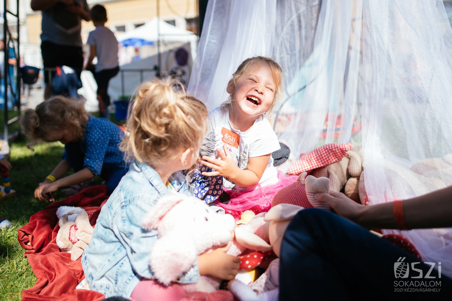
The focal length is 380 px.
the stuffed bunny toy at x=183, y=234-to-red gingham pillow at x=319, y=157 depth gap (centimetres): 54
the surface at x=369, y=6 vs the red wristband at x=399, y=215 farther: surface at x=369, y=6
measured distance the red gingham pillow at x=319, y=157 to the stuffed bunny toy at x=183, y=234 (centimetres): 71
